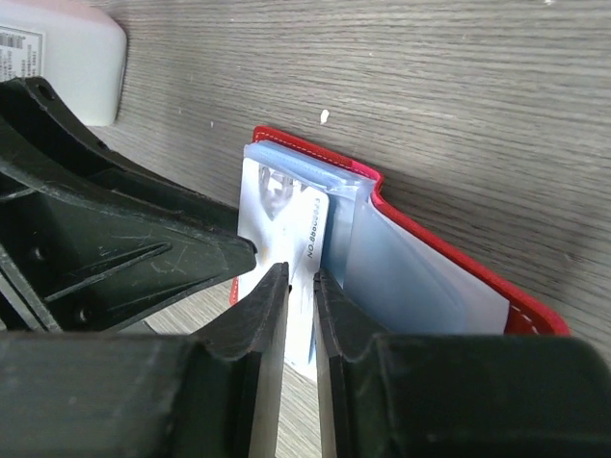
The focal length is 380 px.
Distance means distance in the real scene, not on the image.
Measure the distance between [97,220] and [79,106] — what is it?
169 millimetres

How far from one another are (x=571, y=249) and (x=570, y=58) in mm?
52

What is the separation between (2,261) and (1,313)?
25 millimetres

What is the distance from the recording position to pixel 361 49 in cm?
14.0

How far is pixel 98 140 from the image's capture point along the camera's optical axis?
0.174 metres

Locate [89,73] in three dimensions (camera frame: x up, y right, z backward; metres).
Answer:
(0.106, -0.147, -0.254)

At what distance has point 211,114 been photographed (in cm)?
20.8

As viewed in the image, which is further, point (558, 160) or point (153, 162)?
point (153, 162)

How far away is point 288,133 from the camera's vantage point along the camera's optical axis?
0.561 ft

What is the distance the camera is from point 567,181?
4.05 inches

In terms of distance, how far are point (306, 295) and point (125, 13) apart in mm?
238

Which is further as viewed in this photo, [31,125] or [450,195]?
[31,125]

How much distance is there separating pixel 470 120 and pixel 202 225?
4.16 inches

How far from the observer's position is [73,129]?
16.4 centimetres

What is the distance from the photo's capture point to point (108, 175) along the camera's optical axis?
0.545 ft

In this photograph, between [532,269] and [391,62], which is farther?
[391,62]

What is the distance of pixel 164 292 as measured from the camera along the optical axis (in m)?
0.157

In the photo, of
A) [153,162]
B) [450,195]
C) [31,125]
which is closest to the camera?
[450,195]

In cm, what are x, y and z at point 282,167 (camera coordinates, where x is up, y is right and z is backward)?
(2.5, -0.9, -15.3)

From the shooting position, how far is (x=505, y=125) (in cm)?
11.1

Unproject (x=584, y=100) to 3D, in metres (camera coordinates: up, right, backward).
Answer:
(0.034, 0.073, -0.098)

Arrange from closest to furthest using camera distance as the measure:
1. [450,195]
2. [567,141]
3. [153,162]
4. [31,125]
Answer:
[567,141], [450,195], [31,125], [153,162]
